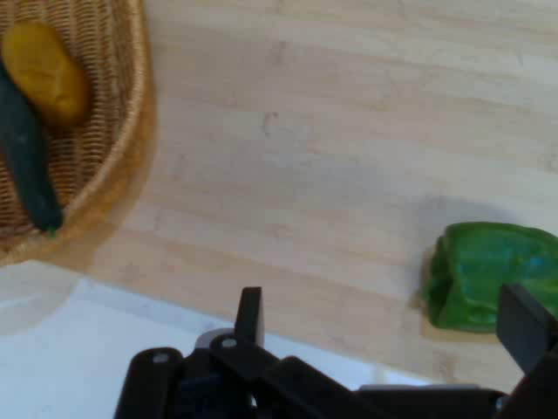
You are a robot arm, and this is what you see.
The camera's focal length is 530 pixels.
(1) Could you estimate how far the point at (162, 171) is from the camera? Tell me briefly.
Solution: Somewhere near 17.2 in.
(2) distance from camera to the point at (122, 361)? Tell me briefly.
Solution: Depth: 15.7 in.
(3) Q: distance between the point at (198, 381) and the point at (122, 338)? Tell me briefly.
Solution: Around 12.1 in, point to point.
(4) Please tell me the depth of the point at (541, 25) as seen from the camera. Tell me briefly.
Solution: Maybe 16.7 in.
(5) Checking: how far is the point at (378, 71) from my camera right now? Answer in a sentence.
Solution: I'd estimate 17.1 in.
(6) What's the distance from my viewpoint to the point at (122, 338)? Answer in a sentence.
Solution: That's 15.9 in.
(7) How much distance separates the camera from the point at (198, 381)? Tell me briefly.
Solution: 4.7 in.
